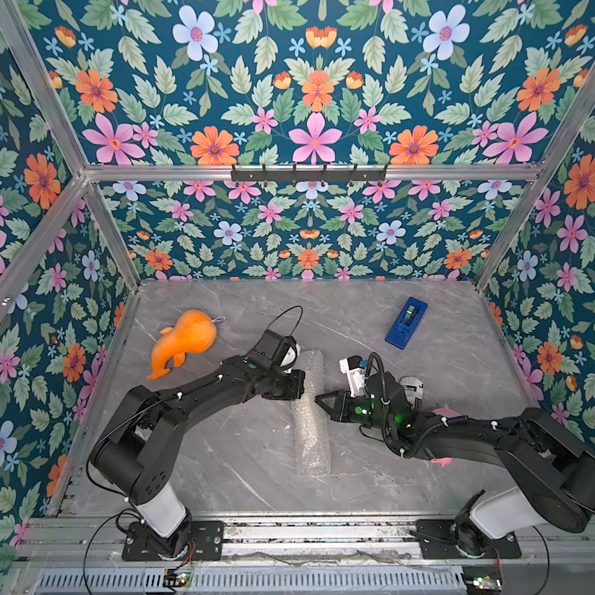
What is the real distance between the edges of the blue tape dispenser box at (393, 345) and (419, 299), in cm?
16.5
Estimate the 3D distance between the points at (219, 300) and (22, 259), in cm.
55.0
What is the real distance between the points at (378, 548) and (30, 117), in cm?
117.9
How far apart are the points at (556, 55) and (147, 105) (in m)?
0.893
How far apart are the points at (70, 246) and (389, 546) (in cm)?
102.9
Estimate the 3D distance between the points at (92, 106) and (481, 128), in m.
0.919
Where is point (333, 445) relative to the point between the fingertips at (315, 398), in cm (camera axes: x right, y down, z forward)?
4.7, 11.9, 2.2
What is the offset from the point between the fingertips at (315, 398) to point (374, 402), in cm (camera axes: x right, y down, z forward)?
10.2, -2.9, -16.1
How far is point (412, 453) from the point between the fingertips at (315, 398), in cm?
26.1
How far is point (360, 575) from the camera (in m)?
0.715
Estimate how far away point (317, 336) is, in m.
1.103
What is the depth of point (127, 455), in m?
0.471
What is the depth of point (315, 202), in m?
1.047
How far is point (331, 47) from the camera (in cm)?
74.4
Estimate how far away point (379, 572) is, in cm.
72.1
